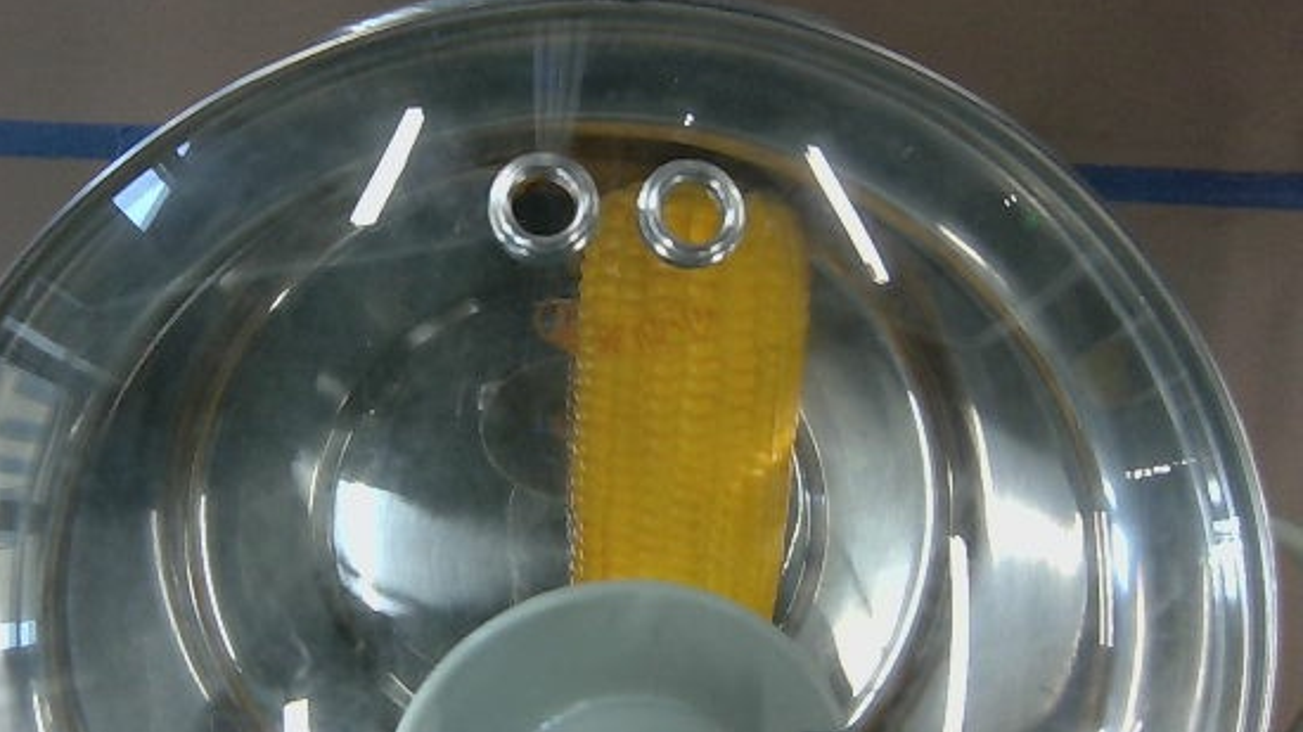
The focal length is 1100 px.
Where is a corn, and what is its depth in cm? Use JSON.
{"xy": [690, 354], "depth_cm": 22.7}
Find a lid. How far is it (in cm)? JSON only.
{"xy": [536, 285], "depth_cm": 26.9}
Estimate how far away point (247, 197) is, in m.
0.19
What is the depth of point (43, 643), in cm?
20.4
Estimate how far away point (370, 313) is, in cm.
25.5
